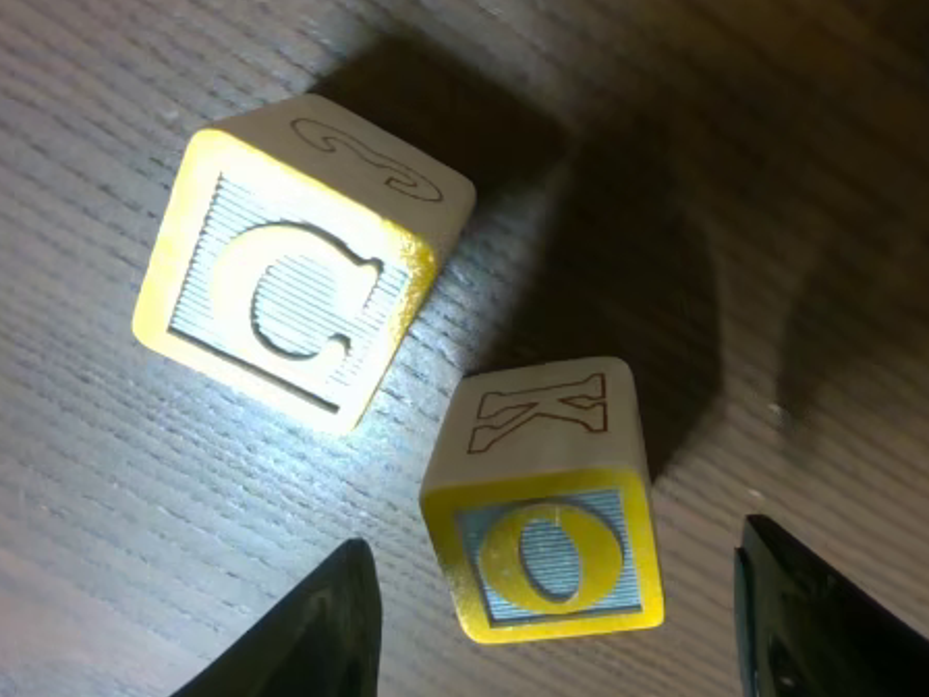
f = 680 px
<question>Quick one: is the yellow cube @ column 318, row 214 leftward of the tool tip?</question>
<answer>yes</answer>
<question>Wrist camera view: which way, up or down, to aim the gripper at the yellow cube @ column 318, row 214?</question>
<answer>It has to go up to point at the yellow cube @ column 318, row 214.</answer>
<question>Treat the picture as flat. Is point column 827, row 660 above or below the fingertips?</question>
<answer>In the picture, point column 827, row 660 is below the fingertips.</answer>
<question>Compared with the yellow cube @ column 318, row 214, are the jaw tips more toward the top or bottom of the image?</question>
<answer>The jaw tips are closer to the bottom edge than the yellow cube @ column 318, row 214.</answer>
